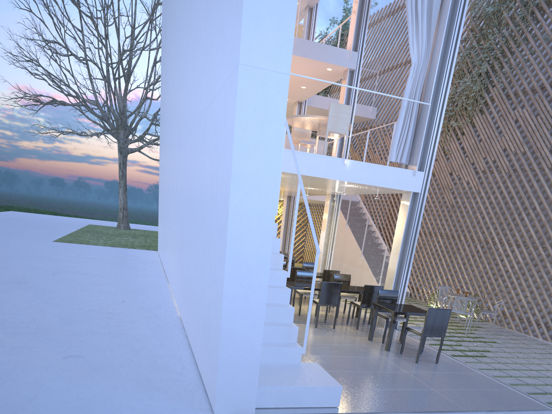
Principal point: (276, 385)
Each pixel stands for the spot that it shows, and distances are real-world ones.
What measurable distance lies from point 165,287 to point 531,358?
3838mm

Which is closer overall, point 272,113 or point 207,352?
point 272,113

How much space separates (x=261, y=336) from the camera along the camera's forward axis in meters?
1.98

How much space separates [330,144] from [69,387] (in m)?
8.06

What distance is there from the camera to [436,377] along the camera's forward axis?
9.83 ft

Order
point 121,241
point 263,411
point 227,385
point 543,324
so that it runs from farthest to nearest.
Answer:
1. point 121,241
2. point 543,324
3. point 263,411
4. point 227,385

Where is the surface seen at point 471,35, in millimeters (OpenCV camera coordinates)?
(2325, -4165, 5277)

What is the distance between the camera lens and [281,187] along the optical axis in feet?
17.8

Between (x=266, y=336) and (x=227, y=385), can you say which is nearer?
(x=227, y=385)

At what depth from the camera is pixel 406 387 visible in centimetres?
274

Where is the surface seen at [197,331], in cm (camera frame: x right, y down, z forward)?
(-48, -33, 271)

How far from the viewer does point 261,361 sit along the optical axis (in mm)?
2495

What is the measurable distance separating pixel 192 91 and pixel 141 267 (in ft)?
12.2

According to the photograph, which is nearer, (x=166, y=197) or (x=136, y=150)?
(x=166, y=197)

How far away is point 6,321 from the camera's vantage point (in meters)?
3.14

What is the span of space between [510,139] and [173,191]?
12.4 feet

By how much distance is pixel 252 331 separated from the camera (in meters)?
1.96

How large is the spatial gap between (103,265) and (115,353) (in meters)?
4.00

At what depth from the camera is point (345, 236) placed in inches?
281

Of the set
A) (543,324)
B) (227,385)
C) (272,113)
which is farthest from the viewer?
(543,324)

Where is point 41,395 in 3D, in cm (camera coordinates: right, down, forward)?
(-110, 5, 207)

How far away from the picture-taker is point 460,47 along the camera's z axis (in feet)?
18.2

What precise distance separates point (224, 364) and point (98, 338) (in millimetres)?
1428
